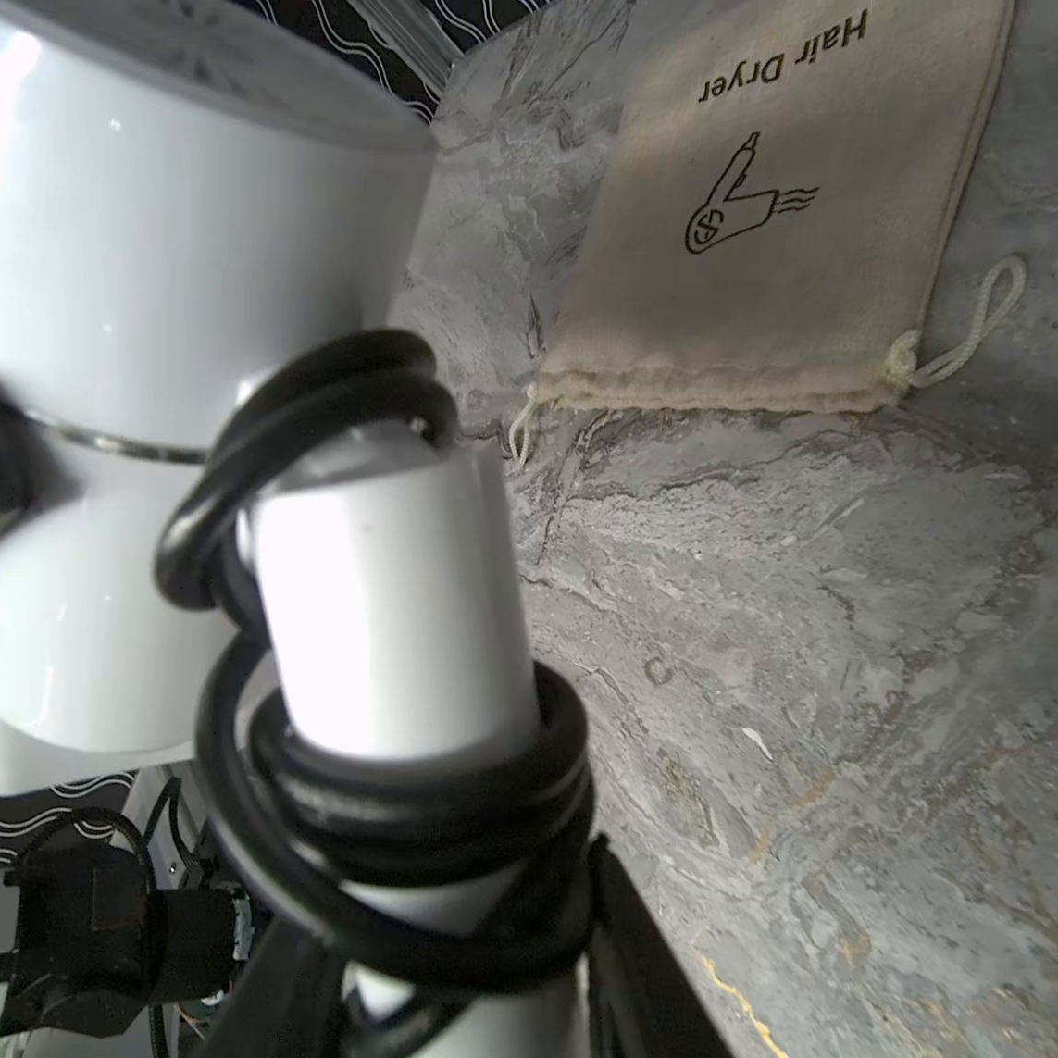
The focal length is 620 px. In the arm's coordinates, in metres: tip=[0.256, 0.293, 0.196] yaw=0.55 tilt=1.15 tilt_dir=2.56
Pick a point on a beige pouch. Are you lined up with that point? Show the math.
Beige pouch: at (798, 218)
Spot straight below the gripper: (853, 906)
Error right in the image ~ 0.054 m, ignoring height (the point only appears left of the landing spot because of the viewpoint)
Error up in the image ~ 0.267 m
Image right, in the arm's axes = (cos(yaw), sin(yaw)) = (cos(0.55), sin(0.55)) = (0.853, 0.523)
Image up, in the arm's axes = (-sin(yaw), cos(yaw)) = (-0.523, 0.853)
Move = error right * image right + error up * image up = 0.054 * (0.853, 0.523) + 0.267 * (-0.523, 0.853) = (-0.094, 0.256) m
New position = tip + move = (0.256, 0.293) + (-0.094, 0.256) = (0.162, 0.549) m
Distance to move = sqrt((-0.094)**2 + 0.256**2) = 0.273 m
Lined up (within 0.02 m)? 0.273 >= 0.02, so no
